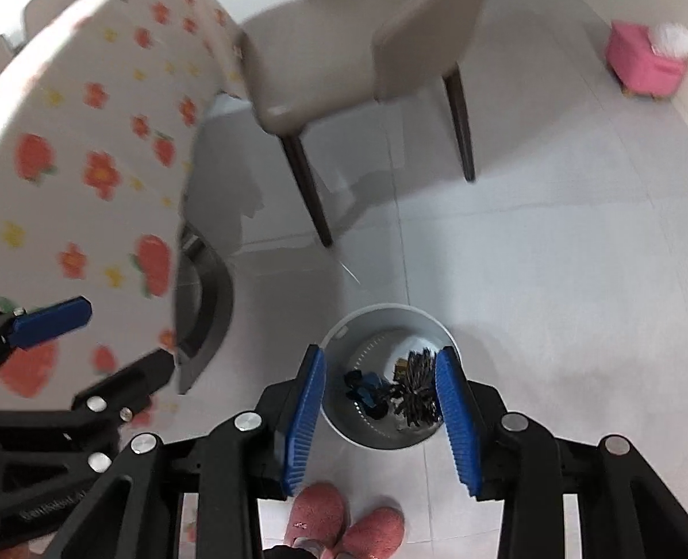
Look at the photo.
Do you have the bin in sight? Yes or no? Yes.
